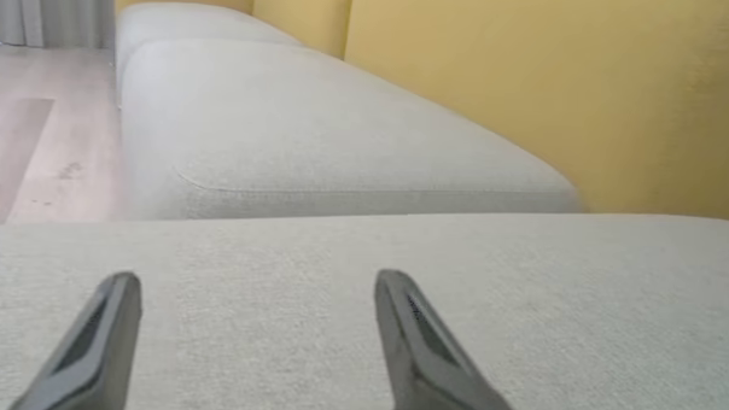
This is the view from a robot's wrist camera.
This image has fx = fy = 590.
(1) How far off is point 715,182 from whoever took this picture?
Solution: 816 mm.
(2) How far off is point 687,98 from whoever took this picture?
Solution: 778 mm.
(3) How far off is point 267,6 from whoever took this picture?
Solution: 2439 mm.
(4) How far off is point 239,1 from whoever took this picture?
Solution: 2650 mm.
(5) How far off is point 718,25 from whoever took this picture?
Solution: 754 mm.
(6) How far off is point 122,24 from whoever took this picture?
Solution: 2186 mm.
